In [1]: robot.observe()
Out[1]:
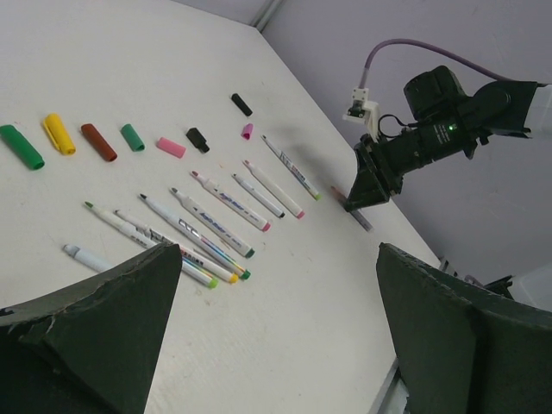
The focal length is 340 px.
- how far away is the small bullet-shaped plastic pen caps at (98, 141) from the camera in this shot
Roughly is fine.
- 13 inches
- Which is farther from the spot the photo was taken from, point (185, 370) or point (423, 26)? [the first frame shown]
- point (423, 26)
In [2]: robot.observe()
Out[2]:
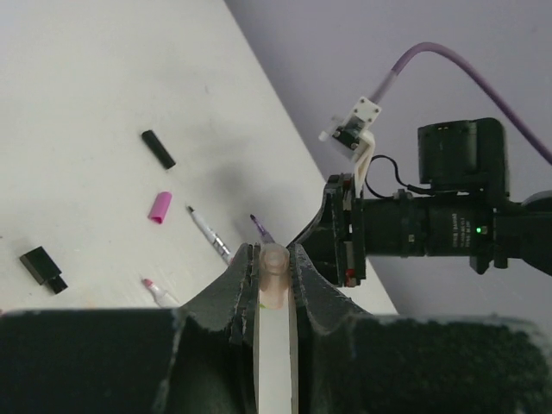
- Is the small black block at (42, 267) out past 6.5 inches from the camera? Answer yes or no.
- yes
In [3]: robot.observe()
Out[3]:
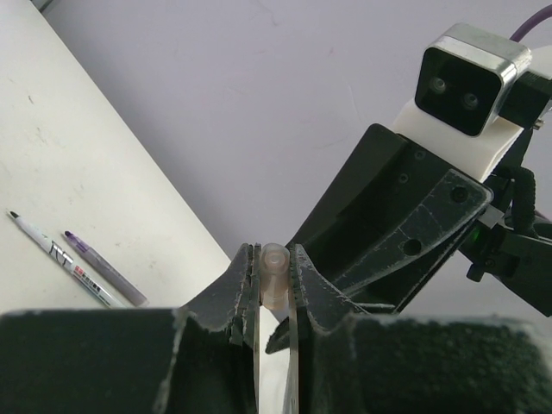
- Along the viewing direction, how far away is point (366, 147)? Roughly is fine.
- 7 inches
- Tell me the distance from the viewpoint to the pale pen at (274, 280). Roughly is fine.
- 5 inches
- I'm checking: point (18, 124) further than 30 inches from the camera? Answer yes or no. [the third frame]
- no
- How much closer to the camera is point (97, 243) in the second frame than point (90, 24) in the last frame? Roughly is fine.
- 12 inches
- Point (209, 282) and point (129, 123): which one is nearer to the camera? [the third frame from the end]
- point (209, 282)
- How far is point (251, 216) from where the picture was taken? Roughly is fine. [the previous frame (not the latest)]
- 16 inches
